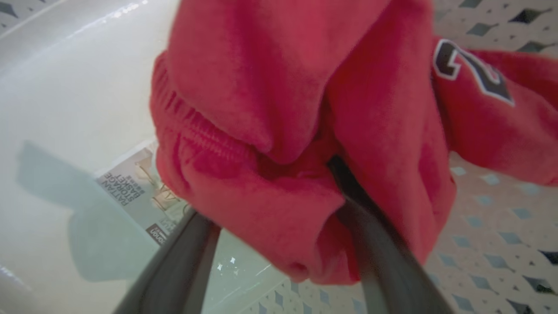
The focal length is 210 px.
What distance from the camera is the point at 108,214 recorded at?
124 mm

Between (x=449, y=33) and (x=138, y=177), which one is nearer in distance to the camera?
(x=449, y=33)

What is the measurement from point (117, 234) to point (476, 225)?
0.657ft

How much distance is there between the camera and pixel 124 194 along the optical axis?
124 millimetres

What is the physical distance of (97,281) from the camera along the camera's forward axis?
0.127 meters

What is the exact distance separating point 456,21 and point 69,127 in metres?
0.197

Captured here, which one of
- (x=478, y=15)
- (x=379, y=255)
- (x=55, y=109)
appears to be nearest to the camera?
(x=379, y=255)

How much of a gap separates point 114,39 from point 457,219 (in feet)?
0.665

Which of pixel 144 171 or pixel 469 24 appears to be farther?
pixel 144 171

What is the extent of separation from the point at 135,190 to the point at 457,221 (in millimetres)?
182

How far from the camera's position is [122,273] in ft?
0.435

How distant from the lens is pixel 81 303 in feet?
0.394

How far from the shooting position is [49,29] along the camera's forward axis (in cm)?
8.9

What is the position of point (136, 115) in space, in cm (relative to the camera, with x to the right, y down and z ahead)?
(-8.1, -2.0, 11.8)

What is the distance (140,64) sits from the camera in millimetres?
114

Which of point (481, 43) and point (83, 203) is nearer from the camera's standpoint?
point (481, 43)

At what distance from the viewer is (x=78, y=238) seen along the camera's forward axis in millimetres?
120

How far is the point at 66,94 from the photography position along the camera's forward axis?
105 mm

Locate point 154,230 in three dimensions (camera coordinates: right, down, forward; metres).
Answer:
(-0.080, 0.051, 0.134)

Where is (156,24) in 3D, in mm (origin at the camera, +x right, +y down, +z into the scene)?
(-66, -68, 111)

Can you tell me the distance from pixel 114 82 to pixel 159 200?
0.072 metres

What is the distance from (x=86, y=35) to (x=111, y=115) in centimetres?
4.1

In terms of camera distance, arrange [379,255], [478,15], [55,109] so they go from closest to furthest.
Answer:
1. [379,255]
2. [478,15]
3. [55,109]
